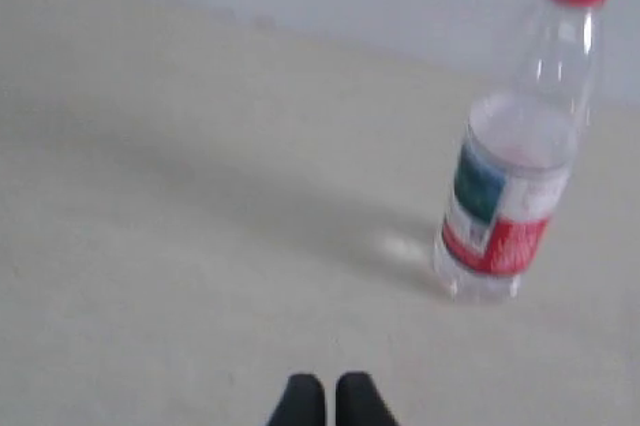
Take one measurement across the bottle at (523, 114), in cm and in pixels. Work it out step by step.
Real span ~ 6.1 cm
Opposite edges: (480, 100), (582, 134)
Apparent span = sqrt((582 - 480)**2 + (134 - 100)**2) = 108 px
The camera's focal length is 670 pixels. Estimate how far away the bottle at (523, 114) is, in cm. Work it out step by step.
Distance = focal length * real span / apparent span = 670 * 6.1 / 108 = 37.8 cm
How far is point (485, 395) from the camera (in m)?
0.430
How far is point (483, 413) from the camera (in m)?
0.423
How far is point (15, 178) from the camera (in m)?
0.513
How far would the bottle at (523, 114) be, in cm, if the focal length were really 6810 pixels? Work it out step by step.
Distance = focal length * real span / apparent span = 6810 * 6.1 / 108 = 384.6 cm
